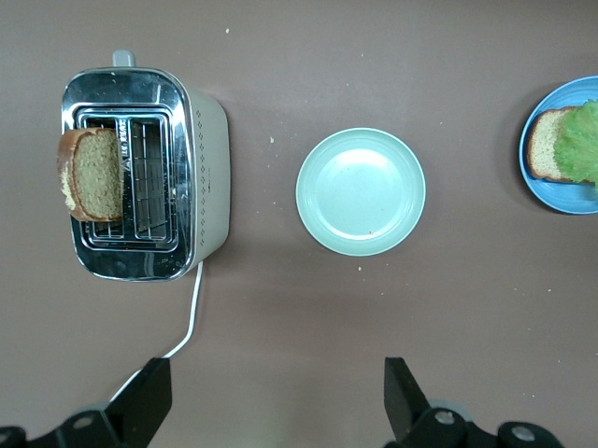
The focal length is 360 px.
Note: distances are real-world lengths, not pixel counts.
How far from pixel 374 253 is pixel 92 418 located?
50.6 cm

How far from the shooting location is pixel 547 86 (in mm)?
542

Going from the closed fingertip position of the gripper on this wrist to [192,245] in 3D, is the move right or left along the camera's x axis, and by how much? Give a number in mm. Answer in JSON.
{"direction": "left", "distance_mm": 121}

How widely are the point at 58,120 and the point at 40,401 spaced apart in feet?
1.733

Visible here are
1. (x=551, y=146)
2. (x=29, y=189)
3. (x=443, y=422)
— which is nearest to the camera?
(x=443, y=422)

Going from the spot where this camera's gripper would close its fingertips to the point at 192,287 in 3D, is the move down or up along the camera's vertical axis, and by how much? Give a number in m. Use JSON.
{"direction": "down", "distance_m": 0.040}

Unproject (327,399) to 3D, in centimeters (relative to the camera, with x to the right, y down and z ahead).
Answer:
(4.6, 31.0, 65.0)

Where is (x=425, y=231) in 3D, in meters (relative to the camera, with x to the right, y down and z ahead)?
(0.201, 0.005, 0.588)

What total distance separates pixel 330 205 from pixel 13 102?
1.799 ft

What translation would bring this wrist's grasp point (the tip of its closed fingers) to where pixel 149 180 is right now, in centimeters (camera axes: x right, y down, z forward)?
(-18.0, -12.1, 28.4)

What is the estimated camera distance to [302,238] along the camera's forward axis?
0.602m

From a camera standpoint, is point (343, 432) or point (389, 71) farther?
point (343, 432)

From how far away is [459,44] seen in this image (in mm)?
539

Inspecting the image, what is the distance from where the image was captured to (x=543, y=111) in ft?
1.756

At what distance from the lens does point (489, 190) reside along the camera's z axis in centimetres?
57.2

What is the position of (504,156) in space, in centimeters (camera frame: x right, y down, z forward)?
(31.6, -11.3, 56.2)

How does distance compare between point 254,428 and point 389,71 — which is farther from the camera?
point 254,428

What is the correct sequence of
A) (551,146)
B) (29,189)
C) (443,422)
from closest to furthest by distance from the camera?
1. (443,422)
2. (551,146)
3. (29,189)

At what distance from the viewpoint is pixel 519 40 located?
1.751 feet

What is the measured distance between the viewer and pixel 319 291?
61.6cm

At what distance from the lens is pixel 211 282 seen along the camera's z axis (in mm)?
625

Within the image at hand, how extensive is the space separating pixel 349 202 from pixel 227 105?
24.9cm

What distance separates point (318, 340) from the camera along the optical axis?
2.071 ft

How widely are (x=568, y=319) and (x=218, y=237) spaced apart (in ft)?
1.934

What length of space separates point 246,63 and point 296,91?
90mm

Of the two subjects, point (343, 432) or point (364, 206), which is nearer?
point (364, 206)

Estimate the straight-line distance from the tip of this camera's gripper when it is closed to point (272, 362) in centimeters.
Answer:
51.3
